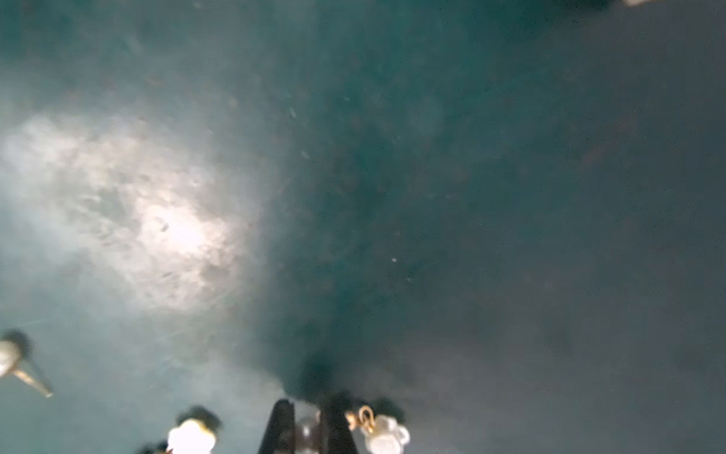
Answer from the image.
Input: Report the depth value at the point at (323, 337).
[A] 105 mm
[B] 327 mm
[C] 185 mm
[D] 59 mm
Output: [A]
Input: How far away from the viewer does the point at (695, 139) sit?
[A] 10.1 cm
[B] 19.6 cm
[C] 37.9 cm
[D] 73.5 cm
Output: [A]
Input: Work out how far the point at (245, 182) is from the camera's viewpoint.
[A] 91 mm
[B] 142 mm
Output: [A]
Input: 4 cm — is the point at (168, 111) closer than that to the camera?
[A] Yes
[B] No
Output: [B]
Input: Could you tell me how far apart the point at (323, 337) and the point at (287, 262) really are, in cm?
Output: 2.1 cm
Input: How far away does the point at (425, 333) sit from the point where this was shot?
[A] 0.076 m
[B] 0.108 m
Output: [B]
